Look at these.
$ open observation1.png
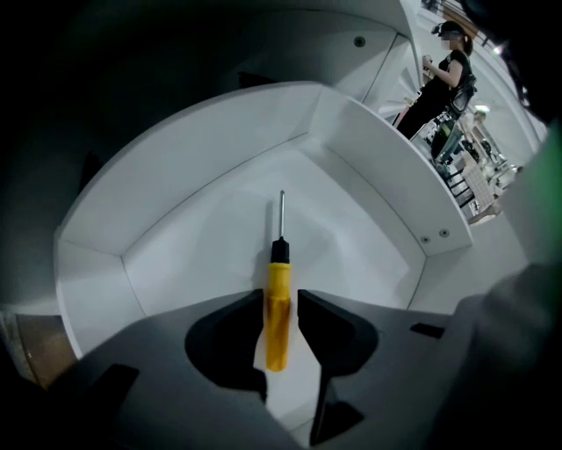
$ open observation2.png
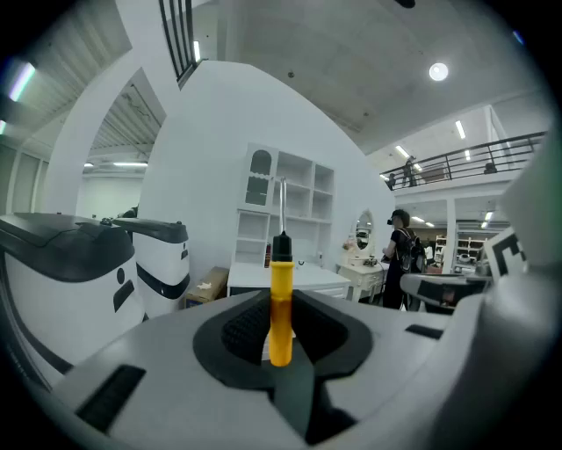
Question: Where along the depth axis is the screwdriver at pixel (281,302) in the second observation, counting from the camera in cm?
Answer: Around 9.9 centimeters

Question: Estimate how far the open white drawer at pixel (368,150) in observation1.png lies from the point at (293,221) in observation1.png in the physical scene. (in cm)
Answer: Around 13.6 centimeters

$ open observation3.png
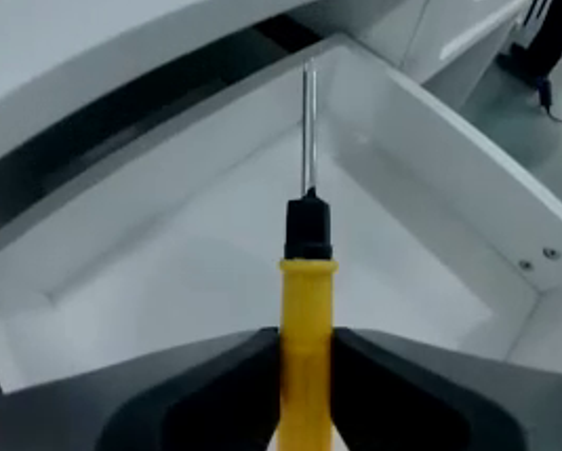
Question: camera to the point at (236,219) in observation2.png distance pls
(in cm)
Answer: Around 114.6 centimeters

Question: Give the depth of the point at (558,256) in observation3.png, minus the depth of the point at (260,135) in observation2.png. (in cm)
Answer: -123.4 centimeters

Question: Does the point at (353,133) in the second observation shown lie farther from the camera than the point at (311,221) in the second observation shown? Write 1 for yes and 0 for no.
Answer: 1

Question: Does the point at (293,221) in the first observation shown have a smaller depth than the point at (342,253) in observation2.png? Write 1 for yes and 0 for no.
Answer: 1

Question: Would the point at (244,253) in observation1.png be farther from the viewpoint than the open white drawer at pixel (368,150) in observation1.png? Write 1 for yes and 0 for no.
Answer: 0

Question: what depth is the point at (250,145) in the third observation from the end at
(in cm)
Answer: Around 12.8 centimeters

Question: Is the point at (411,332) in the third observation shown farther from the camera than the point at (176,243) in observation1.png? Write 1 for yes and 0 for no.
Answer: 1

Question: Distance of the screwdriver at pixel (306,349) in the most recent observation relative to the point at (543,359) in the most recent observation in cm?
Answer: Around 22.1 centimeters

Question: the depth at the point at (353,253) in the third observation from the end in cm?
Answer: Around 12.8 centimeters

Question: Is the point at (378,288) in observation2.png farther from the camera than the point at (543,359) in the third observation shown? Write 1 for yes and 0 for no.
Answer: 1

